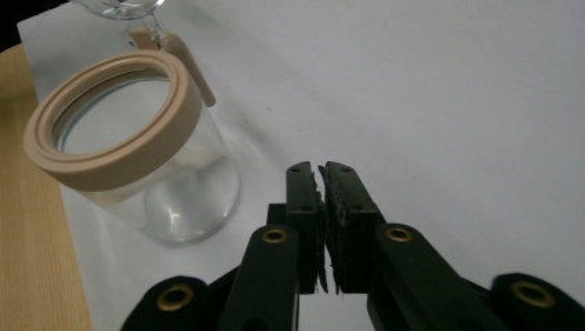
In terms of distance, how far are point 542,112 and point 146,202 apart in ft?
0.868

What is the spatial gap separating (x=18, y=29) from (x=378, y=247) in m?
0.554

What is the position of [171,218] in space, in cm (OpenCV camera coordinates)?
(-7.0, 3.1, 17.4)

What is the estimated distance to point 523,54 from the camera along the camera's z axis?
243mm

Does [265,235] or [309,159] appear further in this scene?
[309,159]

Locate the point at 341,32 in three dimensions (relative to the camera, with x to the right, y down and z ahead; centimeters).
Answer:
(4.9, -13.1, 29.5)

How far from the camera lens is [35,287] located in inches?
8.39

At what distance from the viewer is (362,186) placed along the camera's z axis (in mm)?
86

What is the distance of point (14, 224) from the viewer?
247mm

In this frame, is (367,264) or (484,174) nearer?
(367,264)

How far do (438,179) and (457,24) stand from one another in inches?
6.84

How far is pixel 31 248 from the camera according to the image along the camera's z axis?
0.759ft

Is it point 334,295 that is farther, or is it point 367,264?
point 334,295

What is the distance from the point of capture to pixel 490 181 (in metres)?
0.188

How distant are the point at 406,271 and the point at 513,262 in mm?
147

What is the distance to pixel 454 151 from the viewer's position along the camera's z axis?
0.669 ft

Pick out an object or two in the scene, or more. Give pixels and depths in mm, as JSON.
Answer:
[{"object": "jar", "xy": [130, 146], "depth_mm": 126}]

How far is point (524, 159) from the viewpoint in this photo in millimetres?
193
